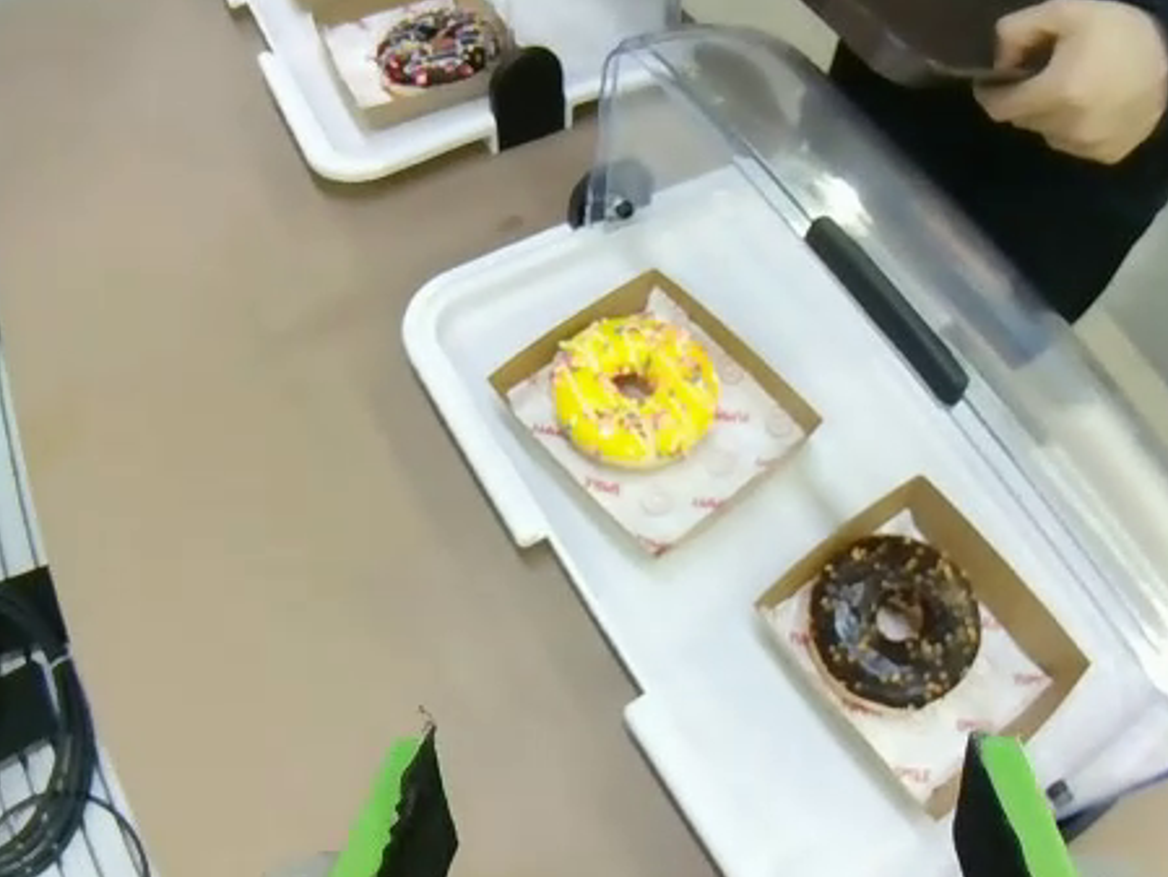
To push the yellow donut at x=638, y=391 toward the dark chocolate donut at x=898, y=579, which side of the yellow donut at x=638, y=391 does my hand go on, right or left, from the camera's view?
Left
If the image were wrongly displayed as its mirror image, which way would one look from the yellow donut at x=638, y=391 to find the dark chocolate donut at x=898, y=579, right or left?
Left
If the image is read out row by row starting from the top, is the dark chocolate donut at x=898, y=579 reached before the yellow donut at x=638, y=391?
No
